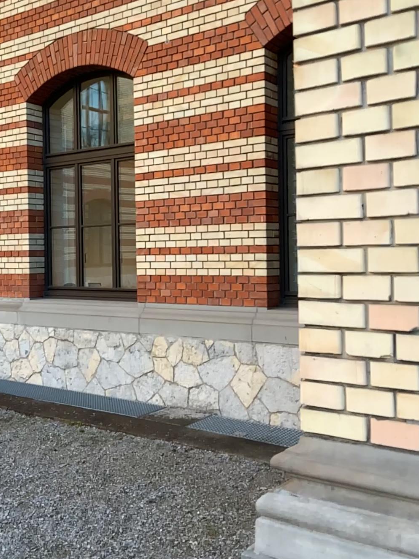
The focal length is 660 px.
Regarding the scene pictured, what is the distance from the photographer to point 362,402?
1.69 meters

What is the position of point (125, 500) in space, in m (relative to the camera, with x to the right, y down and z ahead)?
(-0.52, 1.36, 4.14)

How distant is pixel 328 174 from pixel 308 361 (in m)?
0.50

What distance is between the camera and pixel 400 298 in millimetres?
1625

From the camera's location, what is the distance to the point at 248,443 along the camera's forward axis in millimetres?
4916

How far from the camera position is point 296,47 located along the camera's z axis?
1765mm

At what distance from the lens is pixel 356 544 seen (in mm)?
1620

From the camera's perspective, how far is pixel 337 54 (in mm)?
1675

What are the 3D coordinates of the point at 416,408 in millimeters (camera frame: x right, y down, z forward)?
(489, 305, 1608)

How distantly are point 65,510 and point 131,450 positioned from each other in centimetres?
107

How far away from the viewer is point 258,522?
1777 millimetres

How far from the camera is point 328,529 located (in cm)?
166

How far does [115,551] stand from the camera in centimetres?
349

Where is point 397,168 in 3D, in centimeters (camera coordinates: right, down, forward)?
(45, -27, 161)
